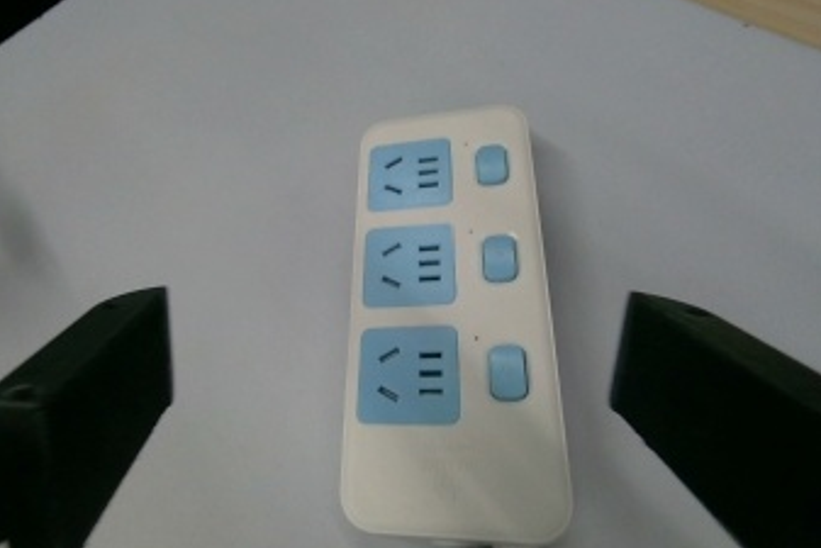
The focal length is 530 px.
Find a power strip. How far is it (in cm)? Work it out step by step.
Location: (454, 454)
Edges: (349, 336), (551, 336)
Apparent span = 551 - 349 = 202 px
Actual span: about 6.9 cm
Distance from the camera = focal length * actual span / apparent span = 530 * 6.9 / 202 = 18.1 cm
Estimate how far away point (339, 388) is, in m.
0.21
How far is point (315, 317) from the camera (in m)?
0.23
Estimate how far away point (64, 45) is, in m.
0.39
